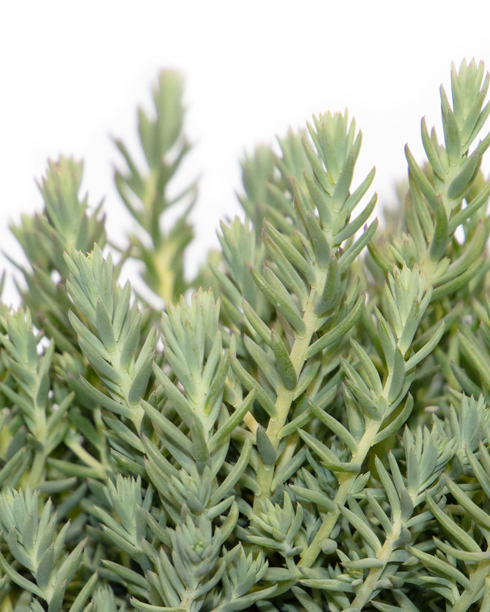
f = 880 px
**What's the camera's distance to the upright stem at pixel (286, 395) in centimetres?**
20 centimeters

